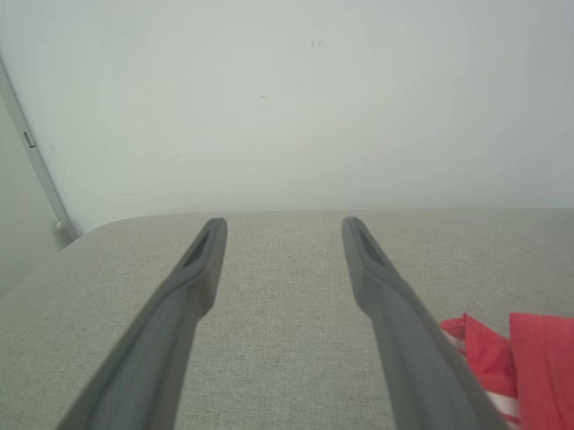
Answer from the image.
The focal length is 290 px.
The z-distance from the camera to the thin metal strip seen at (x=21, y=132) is 65.0cm.
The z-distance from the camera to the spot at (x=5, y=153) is 62.1cm.
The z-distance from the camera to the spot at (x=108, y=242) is 44.2cm.
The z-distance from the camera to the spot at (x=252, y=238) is 40.9cm.
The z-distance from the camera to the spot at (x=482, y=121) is 56.5cm.
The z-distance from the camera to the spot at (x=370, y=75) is 54.7cm.
